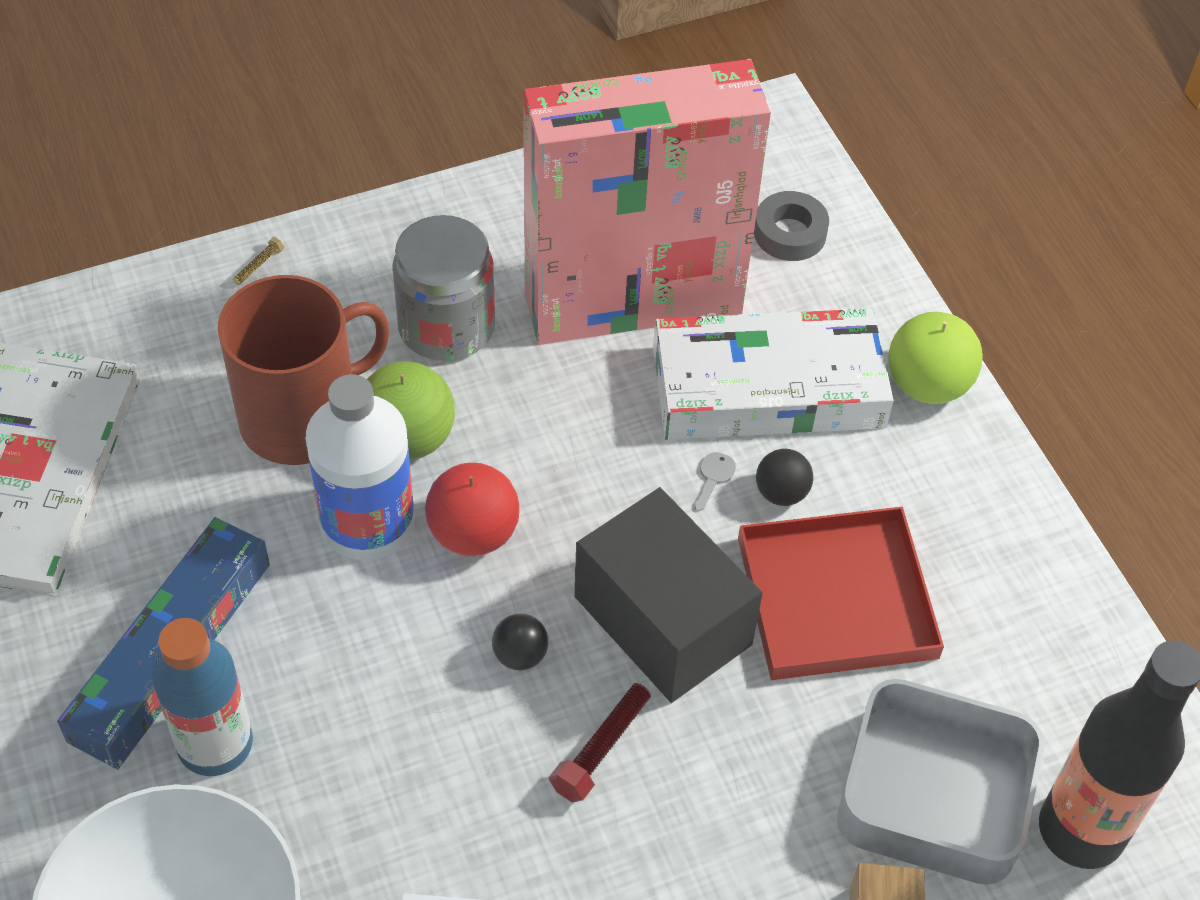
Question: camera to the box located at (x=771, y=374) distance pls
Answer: 1.45 meters

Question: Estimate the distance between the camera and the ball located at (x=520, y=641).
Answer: 1.31 meters

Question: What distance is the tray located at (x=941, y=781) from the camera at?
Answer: 1.30 meters

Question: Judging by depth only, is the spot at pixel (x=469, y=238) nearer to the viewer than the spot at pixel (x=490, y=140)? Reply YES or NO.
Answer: YES

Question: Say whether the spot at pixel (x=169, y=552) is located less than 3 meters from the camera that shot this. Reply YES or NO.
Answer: YES

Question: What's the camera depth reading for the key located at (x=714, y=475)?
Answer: 1.44 meters

